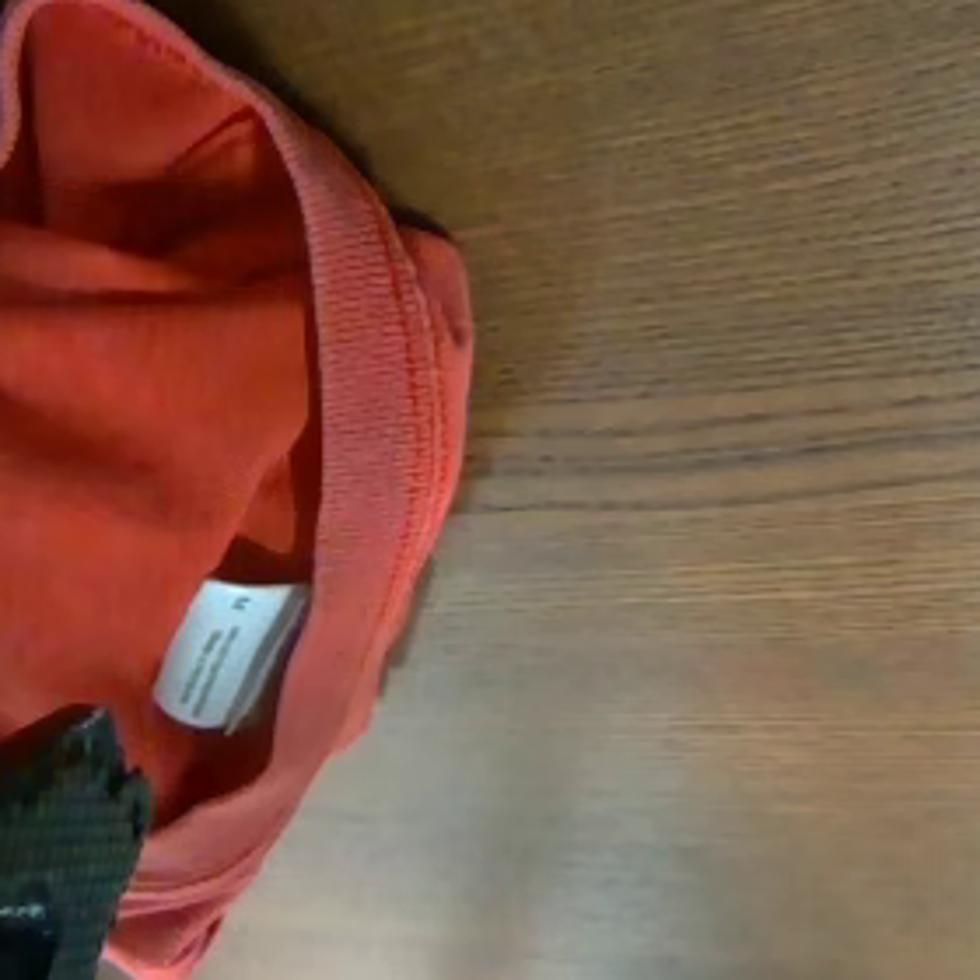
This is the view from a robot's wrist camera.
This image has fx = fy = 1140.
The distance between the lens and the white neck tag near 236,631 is 19.3 cm.
